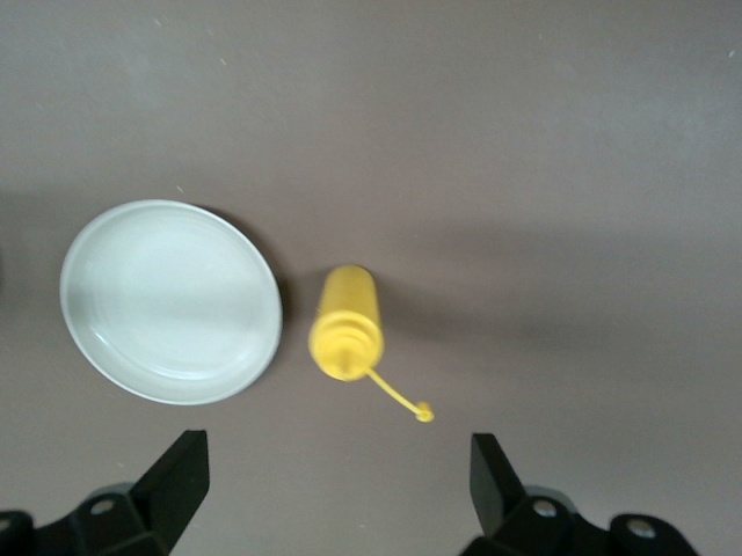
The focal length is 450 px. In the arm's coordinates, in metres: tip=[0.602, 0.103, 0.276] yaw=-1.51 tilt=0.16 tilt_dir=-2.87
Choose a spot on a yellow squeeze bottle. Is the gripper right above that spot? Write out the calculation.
Yellow squeeze bottle: pixel (344, 321)
Where the gripper would land: (348, 309)
Gap right in the picture ≈ -0.002 m
Gap up in the picture ≈ -0.004 m
Picture right, in the arm's axes = (cos(yaw), sin(yaw)) = (cos(-1.51), sin(-1.51)) = (0.061, -0.998)
Picture up, in the arm's axes = (-sin(yaw), cos(yaw)) = (0.998, 0.061)
Move = gap right × picture right + gap up × picture up = -0.002 × (0.061, -0.998) + (-0.004) × (0.998, 0.061) = (-0.004, 0.002) m
Goal = tip + move = (0.602, 0.103) + (-0.004, 0.002) = (0.598, 0.105) m
Distance to move = √((-0.004)² + 0.002²) = 0.004 m
Lined up (within 0.02 m)? 0.004 < 0.02, so yes
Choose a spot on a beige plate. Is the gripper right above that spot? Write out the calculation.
Beige plate: pixel (171, 299)
Where the gripper would land: (348, 309)
Gap right in the picture ≈ -0.171 m
Gap up in the picture ≈ -0.029 m (as if seen from straight overhead; perspective puts the point's pixel above the landing spot)
Picture right, in the arm's axes = (cos(yaw), sin(yaw)) = (cos(-1.51), sin(-1.51)) = (0.061, -0.998)
Picture up, in the arm's axes = (-sin(yaw), cos(yaw)) = (0.998, 0.061)
Move = gap right × picture right + gap up × picture up = -0.171 × (0.061, -0.998) + (-0.029) × (0.998, 0.061) = (-0.039, 0.169) m
Goal = tip + move = (0.602, 0.103) + (-0.039, 0.169) = (0.563, 0.272) m
Distance to move = √((-0.039)² + 0.169²) = 0.173 m
Lined up (within 0.02 m)? 0.173 ≥ 0.02, so no
